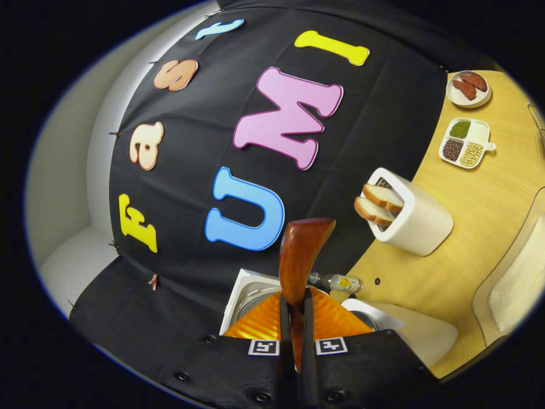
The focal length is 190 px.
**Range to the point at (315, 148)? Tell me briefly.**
It's roughly 22.9 inches from the lens.

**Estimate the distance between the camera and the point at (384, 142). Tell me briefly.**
Maybe 20.6 inches.

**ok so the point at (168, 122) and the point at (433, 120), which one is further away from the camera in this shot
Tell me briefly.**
Farther: the point at (168, 122)

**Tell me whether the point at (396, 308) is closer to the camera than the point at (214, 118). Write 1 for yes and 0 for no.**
1

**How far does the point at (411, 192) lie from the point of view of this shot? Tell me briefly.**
10.6 inches or so.

